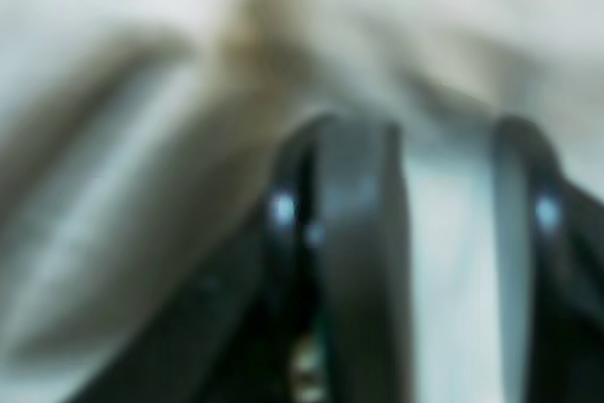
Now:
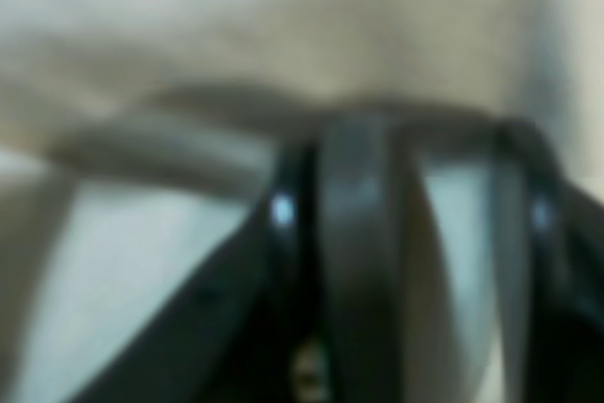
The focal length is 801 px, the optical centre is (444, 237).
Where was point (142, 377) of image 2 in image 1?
on the gripper
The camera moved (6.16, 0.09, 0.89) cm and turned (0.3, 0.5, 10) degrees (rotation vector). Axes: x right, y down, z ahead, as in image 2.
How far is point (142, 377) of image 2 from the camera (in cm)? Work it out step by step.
In image 1: it moves with the camera, so can't triangulate
Depth ≈ 7.2 cm
